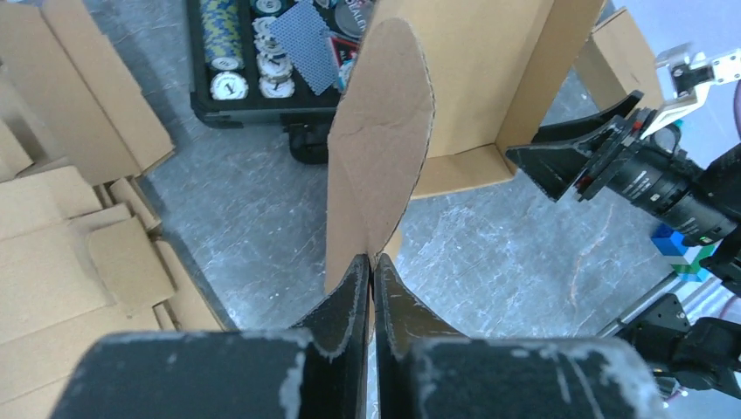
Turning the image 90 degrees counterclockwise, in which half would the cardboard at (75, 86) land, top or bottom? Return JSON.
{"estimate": "bottom"}

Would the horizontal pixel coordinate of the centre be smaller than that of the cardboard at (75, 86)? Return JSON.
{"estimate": "no"}

